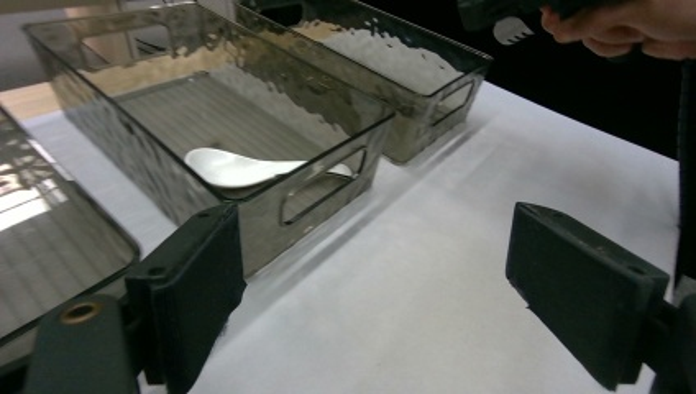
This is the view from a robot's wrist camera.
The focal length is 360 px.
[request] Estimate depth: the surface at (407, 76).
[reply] about 461 mm
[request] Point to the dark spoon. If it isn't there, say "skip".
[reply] skip
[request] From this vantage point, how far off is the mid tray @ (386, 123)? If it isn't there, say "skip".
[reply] about 261 mm
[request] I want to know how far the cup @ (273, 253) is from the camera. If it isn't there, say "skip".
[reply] skip
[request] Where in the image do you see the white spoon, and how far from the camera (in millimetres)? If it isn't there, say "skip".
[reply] (237, 168), 285 mm
